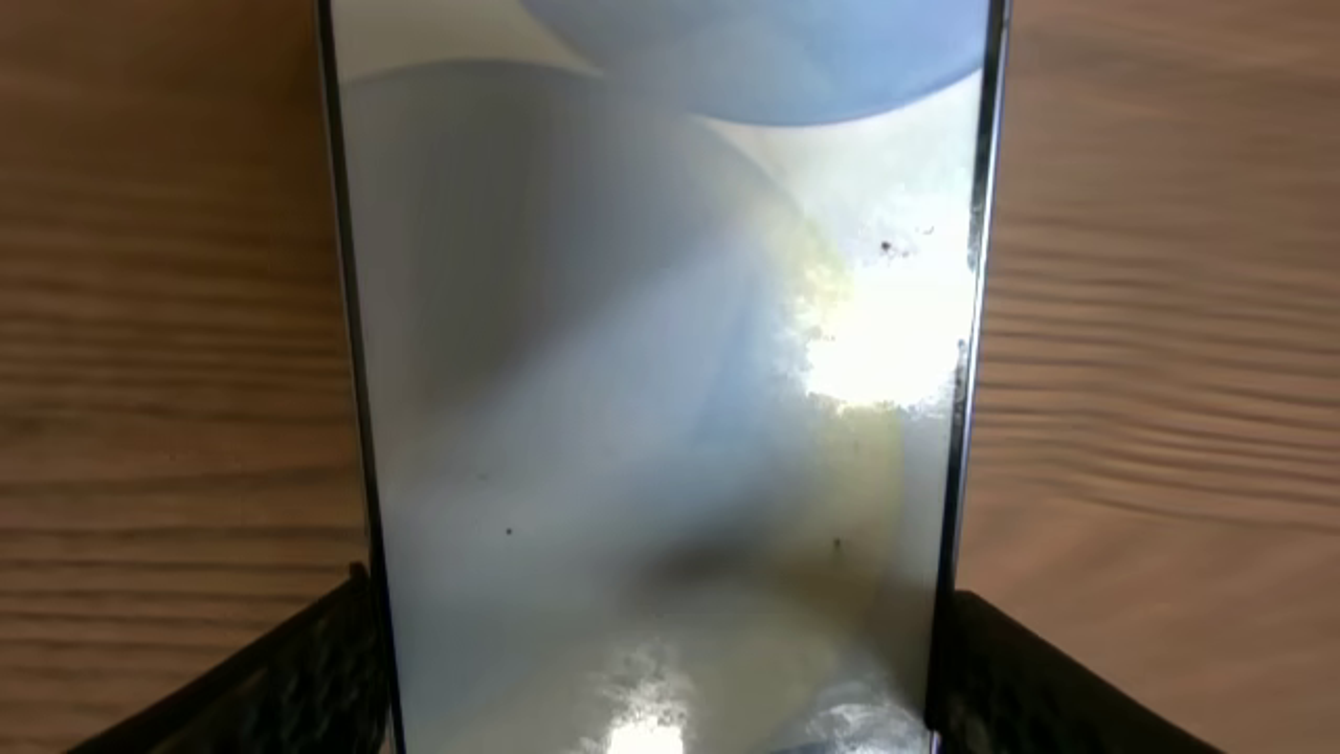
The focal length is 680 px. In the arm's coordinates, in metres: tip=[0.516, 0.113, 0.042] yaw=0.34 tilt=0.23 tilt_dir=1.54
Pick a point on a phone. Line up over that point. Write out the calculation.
Phone: pixel (662, 185)
Going straight down, the gripper lands at: (664, 618)
Offset right in the picture ≈ -0.001 m
Offset up in the picture ≈ 0.059 m
Picture right, in the arm's axes = (cos(yaw), sin(yaw)) = (cos(0.34), sin(0.34)) = (0.943, 0.333)
Picture up, in the arm's axes = (-sin(yaw), cos(yaw)) = (-0.333, 0.943)
Move = offset right × picture right + offset up × picture up = -0.001 × (0.943, 0.333) + 0.059 × (-0.333, 0.943) = (-0.021, 0.055) m
New position = tip + move = (0.516, 0.113) + (-0.021, 0.055) = (0.495, 0.168) m
Distance to move = √((-0.021)² + 0.055²) = 0.059 m
Lined up before moving (within 0.02 m)? 0.059 ≥ 0.02, so no
